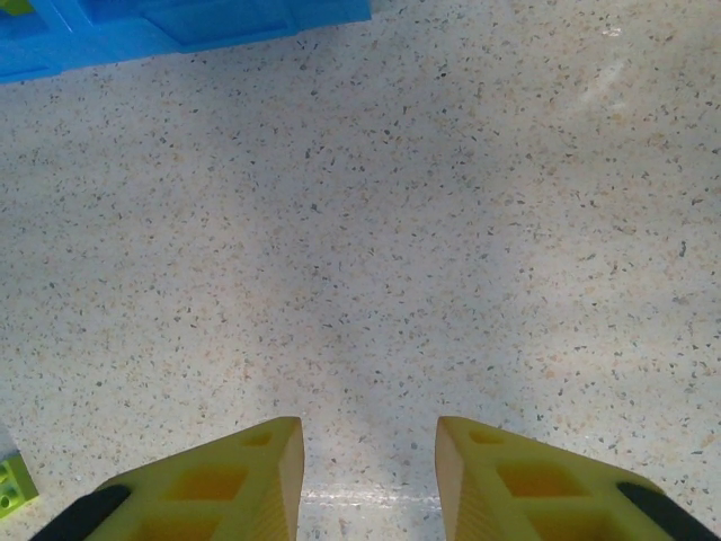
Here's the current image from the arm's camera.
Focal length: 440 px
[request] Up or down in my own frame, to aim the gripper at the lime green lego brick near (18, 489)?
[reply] down
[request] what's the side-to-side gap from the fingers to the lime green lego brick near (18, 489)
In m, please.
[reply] 0.223 meters to the left
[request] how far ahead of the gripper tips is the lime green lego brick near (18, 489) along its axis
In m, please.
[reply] about 0.122 meters
